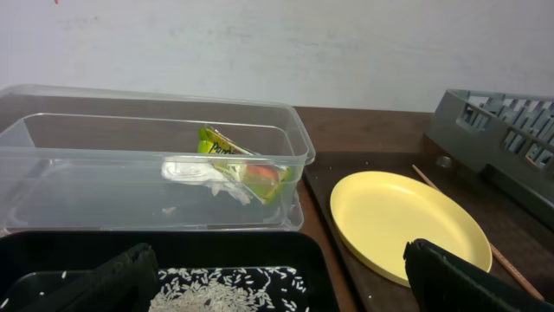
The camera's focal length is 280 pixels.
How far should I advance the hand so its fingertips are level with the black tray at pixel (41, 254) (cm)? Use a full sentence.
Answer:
The gripper's remaining advance to be level with the black tray at pixel (41, 254) is 10.2 centimeters.
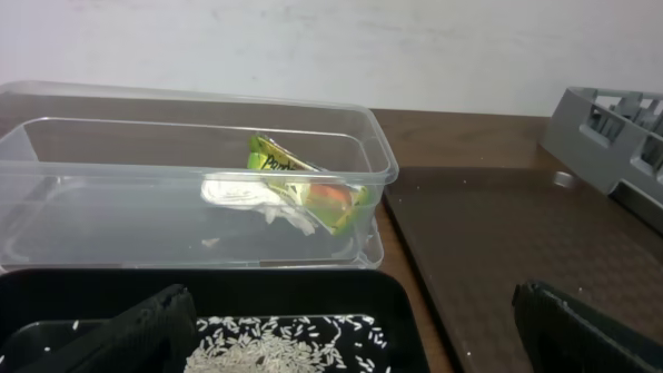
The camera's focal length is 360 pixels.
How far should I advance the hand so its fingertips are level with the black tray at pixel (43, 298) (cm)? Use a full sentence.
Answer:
The gripper's remaining advance to be level with the black tray at pixel (43, 298) is 10.2 centimeters.
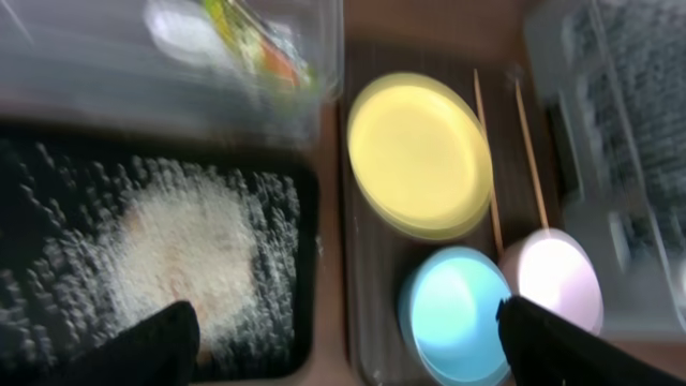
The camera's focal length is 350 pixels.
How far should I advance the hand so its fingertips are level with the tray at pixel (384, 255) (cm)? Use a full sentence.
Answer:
The gripper's remaining advance to be level with the tray at pixel (384, 255) is 22.4 centimeters.
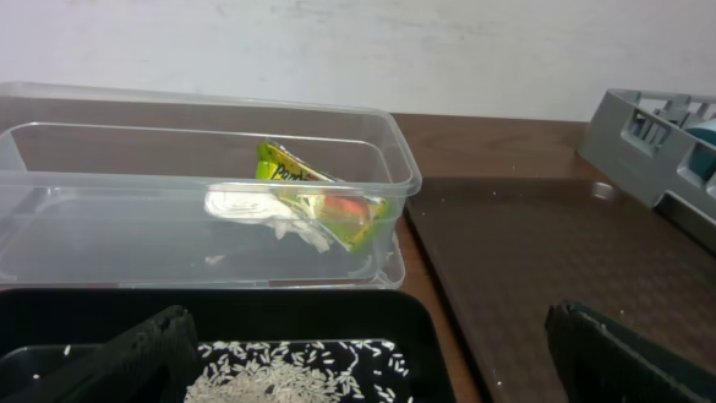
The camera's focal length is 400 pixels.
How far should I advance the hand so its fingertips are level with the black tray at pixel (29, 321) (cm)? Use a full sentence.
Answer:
The gripper's remaining advance to be level with the black tray at pixel (29, 321) is 10.2 centimeters.
